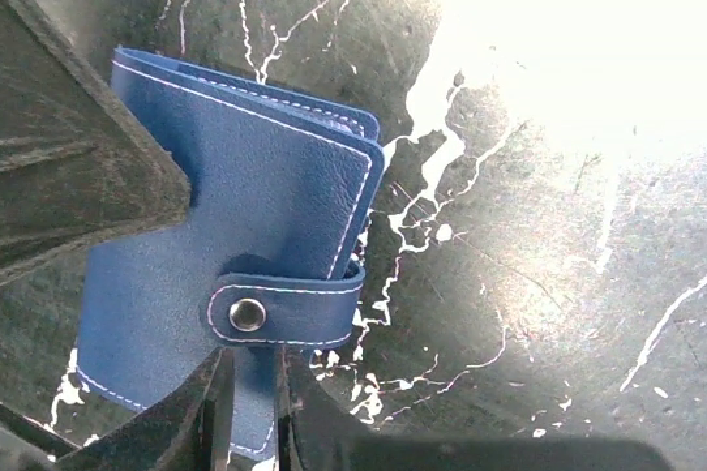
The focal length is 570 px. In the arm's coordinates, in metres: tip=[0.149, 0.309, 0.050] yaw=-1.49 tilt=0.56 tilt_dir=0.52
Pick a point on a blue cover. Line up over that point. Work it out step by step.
Blue cover: at (277, 153)
Going straight down, the gripper lands at: (260, 343)
Offset right in the image ≈ 0.003 m
Offset up in the image ≈ 0.051 m
Image right, in the arm's axes = (cos(yaw), sin(yaw)) = (cos(-1.49), sin(-1.49)) = (0.081, -0.997)
Image up, in the arm's axes = (-sin(yaw), cos(yaw)) = (0.997, 0.081)
Move = offset right × image right + offset up × image up = 0.003 × (0.081, -0.997) + 0.051 × (0.997, 0.081) = (0.051, 0.001) m
Goal = tip + move = (0.149, 0.309) + (0.051, 0.001) = (0.200, 0.310) m
Distance to move = √(0.051² + 0.001²) = 0.051 m
Lined up to begin with (within 0.02 m)? 0.051 ≥ 0.02, so no
